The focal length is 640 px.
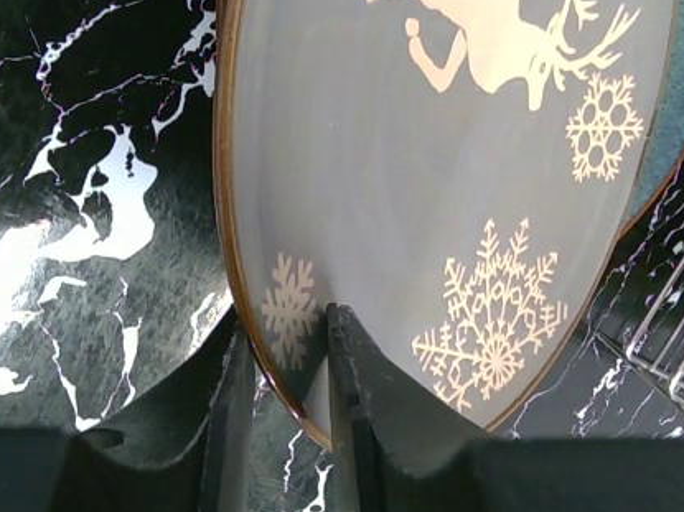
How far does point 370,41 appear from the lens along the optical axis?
138 mm

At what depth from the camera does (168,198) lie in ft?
0.613

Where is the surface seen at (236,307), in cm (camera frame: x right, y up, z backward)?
(-2.1, -1.0, -12.7)

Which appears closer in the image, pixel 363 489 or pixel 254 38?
pixel 363 489

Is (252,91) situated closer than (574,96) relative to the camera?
Yes

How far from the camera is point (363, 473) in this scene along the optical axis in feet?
0.244

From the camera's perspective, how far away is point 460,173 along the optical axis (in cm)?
17.6

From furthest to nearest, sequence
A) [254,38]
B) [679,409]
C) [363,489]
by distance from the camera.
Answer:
[679,409] → [254,38] → [363,489]

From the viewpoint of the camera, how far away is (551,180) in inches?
7.93

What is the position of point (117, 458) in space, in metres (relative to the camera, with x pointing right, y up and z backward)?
(-0.014, -0.013, -0.040)

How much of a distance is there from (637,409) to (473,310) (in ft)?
0.837

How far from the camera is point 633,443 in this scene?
0.036 m

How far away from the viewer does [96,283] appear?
0.186 metres

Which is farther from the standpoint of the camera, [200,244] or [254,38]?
[200,244]

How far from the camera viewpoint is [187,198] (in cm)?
19.0

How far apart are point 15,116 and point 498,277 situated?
14.2 centimetres

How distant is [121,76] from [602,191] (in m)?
0.156

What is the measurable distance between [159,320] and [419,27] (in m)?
0.119

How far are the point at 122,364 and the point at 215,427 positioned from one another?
135mm

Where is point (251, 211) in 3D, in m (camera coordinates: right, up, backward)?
(-0.017, 0.009, -0.121)

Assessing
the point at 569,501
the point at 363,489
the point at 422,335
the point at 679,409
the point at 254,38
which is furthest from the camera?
the point at 679,409

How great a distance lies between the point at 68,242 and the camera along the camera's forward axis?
0.579ft

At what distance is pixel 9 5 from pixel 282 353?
0.343 feet
